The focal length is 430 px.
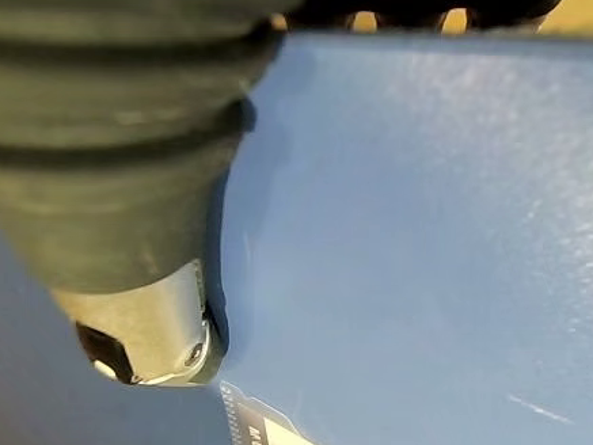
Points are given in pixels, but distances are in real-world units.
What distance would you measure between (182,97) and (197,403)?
0.098 m

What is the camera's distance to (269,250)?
0.286 ft

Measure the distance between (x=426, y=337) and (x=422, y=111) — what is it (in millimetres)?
41

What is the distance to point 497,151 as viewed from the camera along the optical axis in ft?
0.207

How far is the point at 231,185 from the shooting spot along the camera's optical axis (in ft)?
0.284

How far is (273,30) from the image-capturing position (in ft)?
0.219

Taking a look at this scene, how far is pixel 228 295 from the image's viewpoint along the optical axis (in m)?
0.099

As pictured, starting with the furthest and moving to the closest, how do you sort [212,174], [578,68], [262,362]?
1. [262,362]
2. [212,174]
3. [578,68]

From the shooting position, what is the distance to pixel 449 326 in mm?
77

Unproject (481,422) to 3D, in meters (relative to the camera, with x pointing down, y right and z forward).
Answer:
(0.039, 0.036, 0.084)

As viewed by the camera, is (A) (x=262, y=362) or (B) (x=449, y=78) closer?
(B) (x=449, y=78)

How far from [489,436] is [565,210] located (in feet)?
0.163

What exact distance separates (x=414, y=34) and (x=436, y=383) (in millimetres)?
63

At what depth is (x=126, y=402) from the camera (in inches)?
5.64

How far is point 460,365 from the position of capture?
7.9 cm

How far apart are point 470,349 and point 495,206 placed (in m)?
0.028

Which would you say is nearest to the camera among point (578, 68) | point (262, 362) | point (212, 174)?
point (578, 68)

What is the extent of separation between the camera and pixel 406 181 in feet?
0.231

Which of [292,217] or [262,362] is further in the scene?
[262,362]

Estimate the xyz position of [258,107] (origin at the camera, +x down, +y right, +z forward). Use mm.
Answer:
(-20, -7, 76)

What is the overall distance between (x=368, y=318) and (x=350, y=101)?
0.136ft

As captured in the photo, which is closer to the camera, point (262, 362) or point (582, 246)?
point (582, 246)

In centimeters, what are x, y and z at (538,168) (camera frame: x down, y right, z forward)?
(-0.8, 3.5, 6.1)
